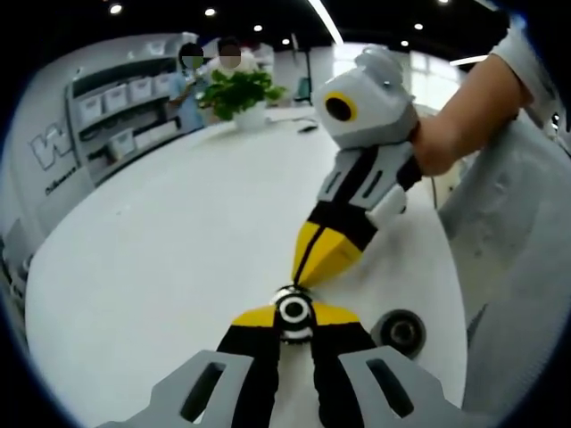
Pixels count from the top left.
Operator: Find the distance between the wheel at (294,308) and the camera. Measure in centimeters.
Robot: The camera is 12.2 centimeters from the wheel at (294,308).
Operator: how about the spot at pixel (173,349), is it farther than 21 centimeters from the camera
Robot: no
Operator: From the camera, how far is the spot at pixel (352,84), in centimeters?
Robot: The camera is 10.4 centimeters from the spot at pixel (352,84).
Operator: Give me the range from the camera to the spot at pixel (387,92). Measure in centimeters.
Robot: The depth is 10.1 centimeters.
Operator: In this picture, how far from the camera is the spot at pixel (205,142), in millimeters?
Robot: It's roughly 710 millimeters from the lens.
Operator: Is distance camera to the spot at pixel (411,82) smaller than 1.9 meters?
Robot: no
